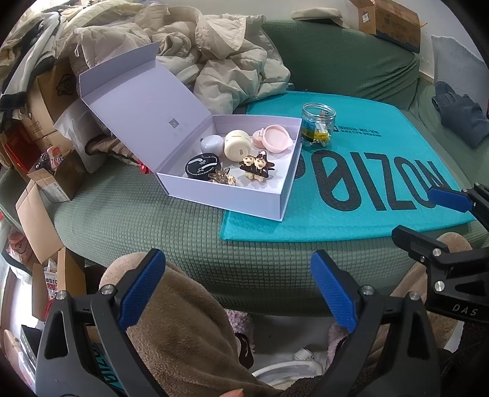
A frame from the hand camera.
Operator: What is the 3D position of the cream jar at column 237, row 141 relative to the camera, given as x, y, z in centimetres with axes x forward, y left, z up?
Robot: [35.2, 0.5, 10.7]
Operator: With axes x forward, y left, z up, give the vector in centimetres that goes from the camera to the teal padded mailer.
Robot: [31.4, -24.9, 2.1]
